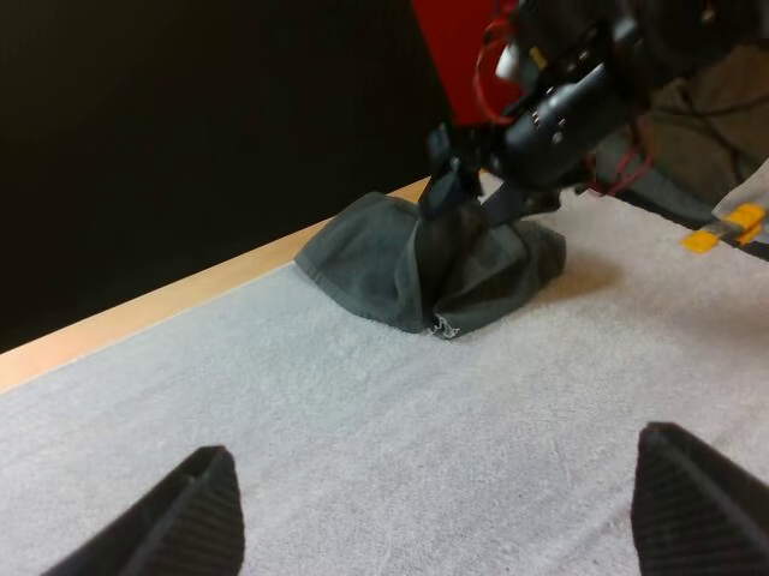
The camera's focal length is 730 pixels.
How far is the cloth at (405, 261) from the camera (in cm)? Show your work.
Actual size ≈ 24.0 cm
Edges: (305, 246), (546, 283)
Size in the image = √((546 - 305)² + (283 - 246)²) = 244 px
Distance = focal length · actual size / size in the image = 730 · 24.0 / 244 = 71.8 cm
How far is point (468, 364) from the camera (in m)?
0.612
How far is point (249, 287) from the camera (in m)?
0.703
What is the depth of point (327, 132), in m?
0.946
